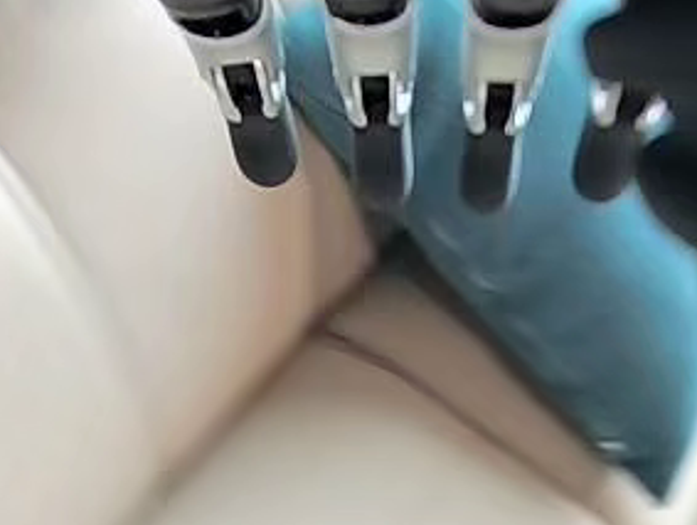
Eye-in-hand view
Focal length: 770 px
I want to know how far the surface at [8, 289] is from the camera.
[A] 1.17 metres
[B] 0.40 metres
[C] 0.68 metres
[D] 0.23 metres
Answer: [B] 0.40 metres
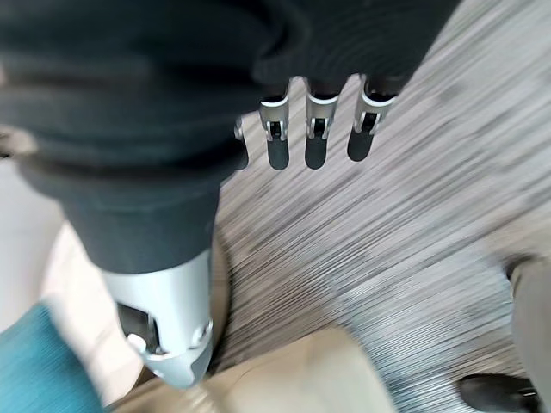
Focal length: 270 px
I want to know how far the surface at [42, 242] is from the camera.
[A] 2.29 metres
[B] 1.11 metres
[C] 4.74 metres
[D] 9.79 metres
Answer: [B] 1.11 metres
